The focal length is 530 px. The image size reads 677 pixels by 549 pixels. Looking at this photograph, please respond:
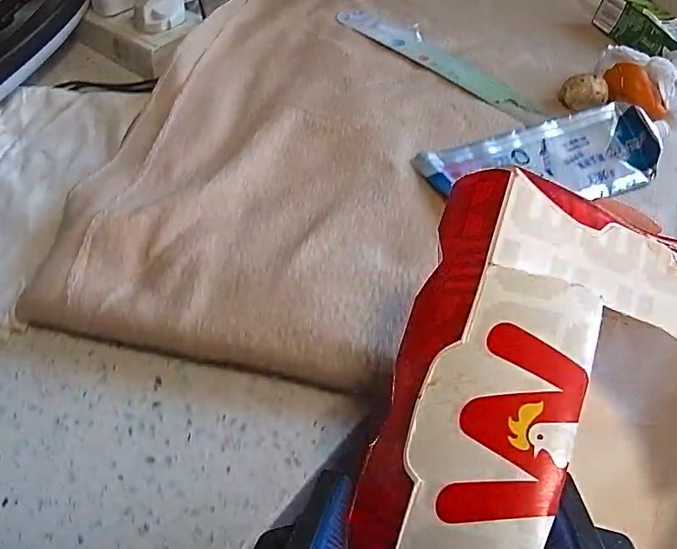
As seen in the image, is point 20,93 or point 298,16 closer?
point 20,93

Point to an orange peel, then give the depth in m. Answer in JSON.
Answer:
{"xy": [634, 80], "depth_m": 0.302}

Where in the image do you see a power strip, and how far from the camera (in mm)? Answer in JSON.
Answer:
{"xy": [125, 41], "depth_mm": 329}

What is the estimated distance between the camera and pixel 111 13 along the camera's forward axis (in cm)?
34.2

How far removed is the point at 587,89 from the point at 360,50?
0.151m

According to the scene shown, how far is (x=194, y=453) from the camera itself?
19.0 centimetres

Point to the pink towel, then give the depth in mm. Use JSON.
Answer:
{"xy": [265, 149], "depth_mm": 268}

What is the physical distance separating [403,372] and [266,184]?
0.546ft

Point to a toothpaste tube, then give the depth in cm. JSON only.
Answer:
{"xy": [551, 149], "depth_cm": 28.0}

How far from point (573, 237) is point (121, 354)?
0.591 ft

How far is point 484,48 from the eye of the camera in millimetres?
367

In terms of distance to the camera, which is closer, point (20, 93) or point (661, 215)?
point (661, 215)

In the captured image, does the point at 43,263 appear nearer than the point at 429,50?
Yes

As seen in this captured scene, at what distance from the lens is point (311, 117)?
0.287 m

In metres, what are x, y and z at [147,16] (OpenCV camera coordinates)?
(-0.135, -0.176, 0.318)

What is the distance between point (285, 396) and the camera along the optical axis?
0.673 ft

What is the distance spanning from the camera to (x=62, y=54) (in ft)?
1.149

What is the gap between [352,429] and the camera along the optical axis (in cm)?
19.9

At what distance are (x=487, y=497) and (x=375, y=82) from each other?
0.279 m

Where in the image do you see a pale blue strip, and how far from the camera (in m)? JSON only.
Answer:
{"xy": [430, 46], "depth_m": 0.353}

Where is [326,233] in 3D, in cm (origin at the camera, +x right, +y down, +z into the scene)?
(-0.5, -1.8, 23.1)

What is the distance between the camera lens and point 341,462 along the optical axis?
19.5 centimetres
